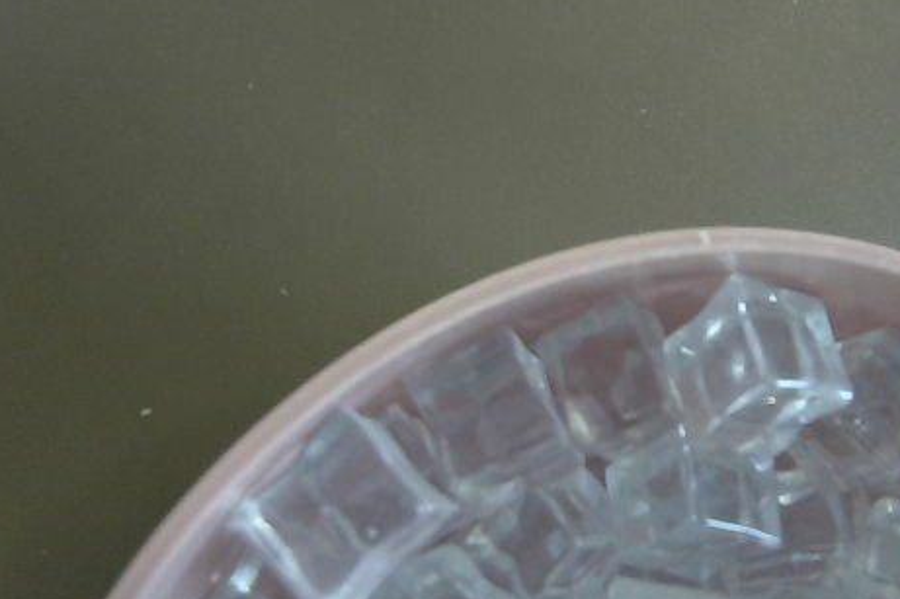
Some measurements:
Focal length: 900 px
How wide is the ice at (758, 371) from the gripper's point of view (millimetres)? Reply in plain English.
The span of the ice at (758, 371) from edge to edge is 30 millimetres.

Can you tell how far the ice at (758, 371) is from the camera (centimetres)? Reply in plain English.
In this image, the depth of the ice at (758, 371) is roughly 15 centimetres.

